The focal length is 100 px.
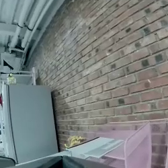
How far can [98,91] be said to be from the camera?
2.478 ft

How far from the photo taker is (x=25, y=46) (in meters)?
1.669

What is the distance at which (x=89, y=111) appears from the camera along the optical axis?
0.802 m

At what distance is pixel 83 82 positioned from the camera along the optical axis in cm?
87.8

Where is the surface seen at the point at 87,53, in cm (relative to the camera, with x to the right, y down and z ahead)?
(3.3, -25.2, 85.8)

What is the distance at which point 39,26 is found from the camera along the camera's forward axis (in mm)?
1614

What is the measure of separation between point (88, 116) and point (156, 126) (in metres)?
0.493

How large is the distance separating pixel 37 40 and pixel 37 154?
1869 millimetres

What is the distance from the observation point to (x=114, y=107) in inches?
25.65

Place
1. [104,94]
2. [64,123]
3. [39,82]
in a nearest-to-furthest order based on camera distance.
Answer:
[104,94] < [64,123] < [39,82]

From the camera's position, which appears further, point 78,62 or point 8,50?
point 8,50

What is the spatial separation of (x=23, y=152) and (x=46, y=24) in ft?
5.978

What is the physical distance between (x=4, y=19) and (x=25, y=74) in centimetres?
110.2

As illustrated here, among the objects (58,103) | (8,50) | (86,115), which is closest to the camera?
(86,115)

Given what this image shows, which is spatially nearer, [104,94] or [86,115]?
[104,94]

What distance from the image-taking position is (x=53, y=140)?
966 millimetres

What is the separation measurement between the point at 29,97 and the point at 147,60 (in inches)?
40.18

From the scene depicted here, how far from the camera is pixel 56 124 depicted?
1.143m

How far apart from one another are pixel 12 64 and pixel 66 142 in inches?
87.15

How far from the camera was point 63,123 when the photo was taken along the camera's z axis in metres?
1.040

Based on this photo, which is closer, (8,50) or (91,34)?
(91,34)

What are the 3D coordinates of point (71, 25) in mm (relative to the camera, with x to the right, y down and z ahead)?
(-110, -622, 1036)

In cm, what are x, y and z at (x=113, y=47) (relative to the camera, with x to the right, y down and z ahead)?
(19.7, -24.7, 69.5)
